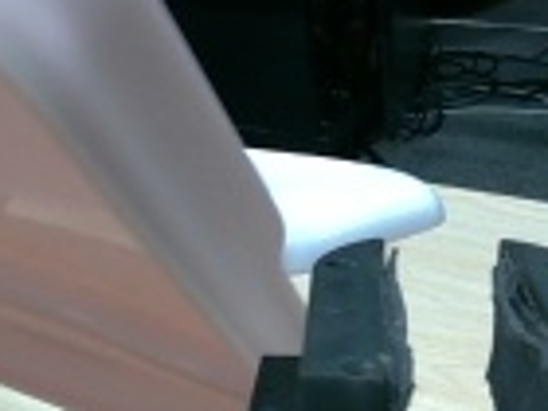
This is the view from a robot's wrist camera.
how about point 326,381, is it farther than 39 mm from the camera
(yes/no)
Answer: yes
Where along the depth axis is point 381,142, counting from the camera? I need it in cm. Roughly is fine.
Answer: 196 cm
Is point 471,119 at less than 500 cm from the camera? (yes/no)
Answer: yes
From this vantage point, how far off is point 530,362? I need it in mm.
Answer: 82 mm
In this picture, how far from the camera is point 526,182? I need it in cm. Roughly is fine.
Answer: 176 cm
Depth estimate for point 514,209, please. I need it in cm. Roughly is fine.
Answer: 52 cm
